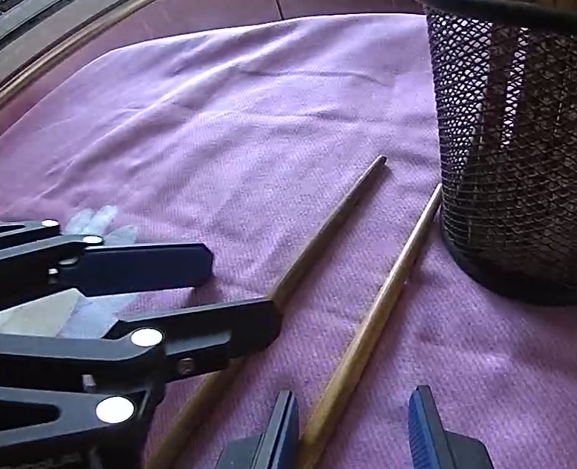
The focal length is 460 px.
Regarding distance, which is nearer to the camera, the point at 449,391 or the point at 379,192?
the point at 449,391

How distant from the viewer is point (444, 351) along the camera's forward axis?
131 mm

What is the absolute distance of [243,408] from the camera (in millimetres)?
138

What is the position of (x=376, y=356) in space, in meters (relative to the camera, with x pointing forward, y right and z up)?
(0.138, 0.027, -0.038)

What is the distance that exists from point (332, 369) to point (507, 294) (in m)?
0.06

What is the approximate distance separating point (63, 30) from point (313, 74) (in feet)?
1.80

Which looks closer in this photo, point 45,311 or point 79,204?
point 45,311

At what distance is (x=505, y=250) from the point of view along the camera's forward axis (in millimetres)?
131

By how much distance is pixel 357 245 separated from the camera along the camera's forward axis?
6.81 inches

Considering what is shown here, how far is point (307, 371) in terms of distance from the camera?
141 millimetres

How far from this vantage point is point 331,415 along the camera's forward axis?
0.415ft

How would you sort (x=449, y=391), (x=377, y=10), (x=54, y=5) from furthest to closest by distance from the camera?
(x=377, y=10) > (x=54, y=5) > (x=449, y=391)

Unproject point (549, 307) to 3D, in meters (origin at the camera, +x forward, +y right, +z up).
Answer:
(0.129, 0.084, -0.022)

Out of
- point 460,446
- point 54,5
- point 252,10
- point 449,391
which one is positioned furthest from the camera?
point 252,10

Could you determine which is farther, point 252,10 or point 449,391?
point 252,10

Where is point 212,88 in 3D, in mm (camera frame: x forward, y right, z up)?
(323, -57, 108)

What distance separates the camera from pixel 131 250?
160 millimetres

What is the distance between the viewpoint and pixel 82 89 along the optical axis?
445 millimetres

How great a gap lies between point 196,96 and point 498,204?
0.830 feet

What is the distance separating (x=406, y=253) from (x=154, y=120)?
22.8 cm

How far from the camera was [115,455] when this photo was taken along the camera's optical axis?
7.6cm

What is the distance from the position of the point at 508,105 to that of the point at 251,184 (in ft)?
0.47

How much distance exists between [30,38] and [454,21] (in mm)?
700
